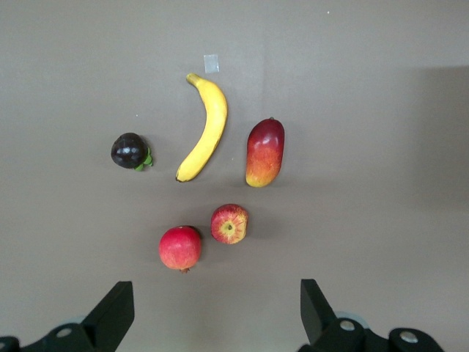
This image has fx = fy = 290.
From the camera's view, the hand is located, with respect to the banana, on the right.
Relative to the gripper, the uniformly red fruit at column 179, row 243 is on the left.
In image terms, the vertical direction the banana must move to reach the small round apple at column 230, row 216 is down.
